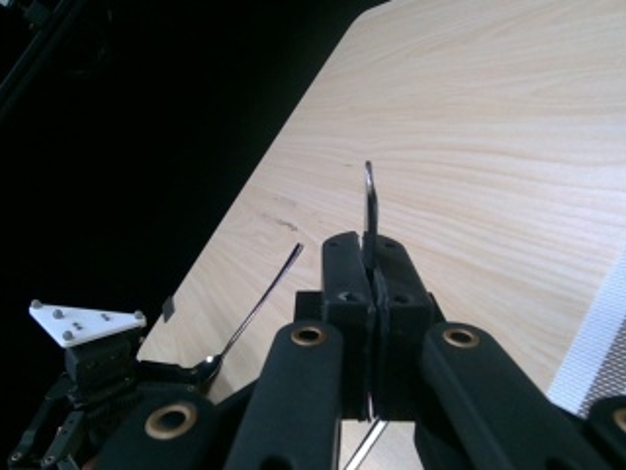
From the viewpoint of this photo, the spot at (65, 376) is 13.8 in away.
From the viewpoint of this photo, the spot at (372, 437) is 9.7 in away.
From the viewpoint of this photo, the spot at (235, 279) is 19.0 in away.
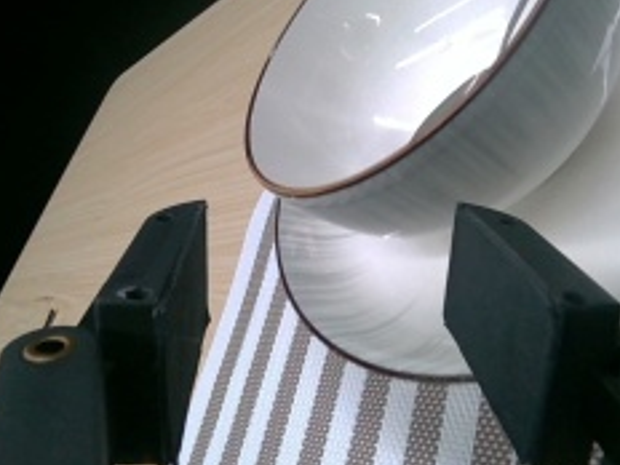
From the viewpoint of this photo, the spot at (289, 402) is 8.9 in away.
From the viewpoint of this photo, the spot at (84, 46) is 53.3 in away.
From the viewpoint of this photo, the spot at (209, 196) is 14.7 in away.
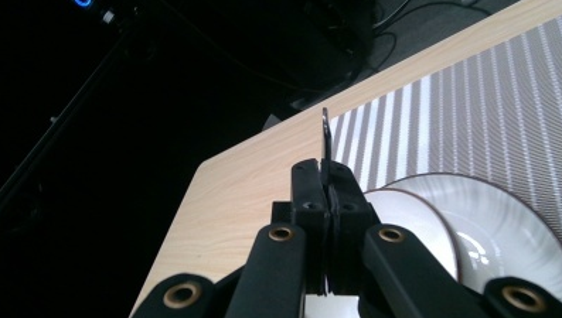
From the viewpoint of this photo, the spot at (453, 233) is 6.5 in away.
From the viewpoint of this photo, the spot at (423, 125) is 12.4 in away.
From the viewpoint of this photo, the spot at (547, 252) is 6.7 in away.
